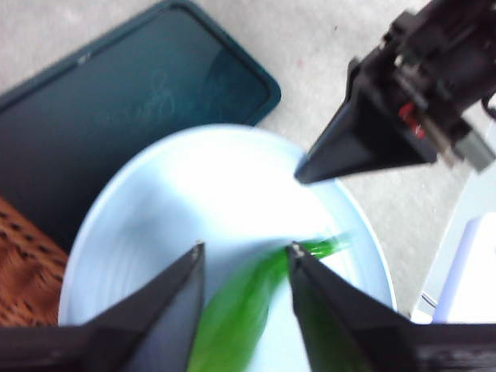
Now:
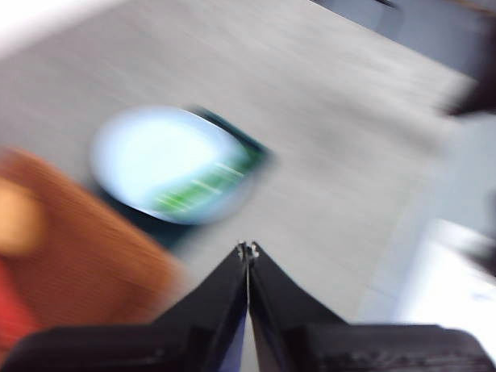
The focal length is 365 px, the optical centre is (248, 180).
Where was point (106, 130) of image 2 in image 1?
[9, 16]
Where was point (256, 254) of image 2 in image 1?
on the gripper
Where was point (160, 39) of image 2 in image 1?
out of view
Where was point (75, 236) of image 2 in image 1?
out of view
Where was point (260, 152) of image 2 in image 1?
[270, 88]
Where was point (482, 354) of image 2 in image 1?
on the gripper
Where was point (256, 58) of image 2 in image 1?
out of view
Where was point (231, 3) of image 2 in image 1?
out of view
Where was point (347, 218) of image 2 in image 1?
[385, 205]
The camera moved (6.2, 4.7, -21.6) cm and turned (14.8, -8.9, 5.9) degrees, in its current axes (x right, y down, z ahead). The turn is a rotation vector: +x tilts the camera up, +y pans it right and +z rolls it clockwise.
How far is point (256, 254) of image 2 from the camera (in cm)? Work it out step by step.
Same point in image 1: it moves with the camera, so can't triangulate
Estimated depth: about 11.9 cm
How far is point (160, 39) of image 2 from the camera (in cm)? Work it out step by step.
Same point in image 1: out of view, so can't triangulate
Estimated depth: about 77.1 cm
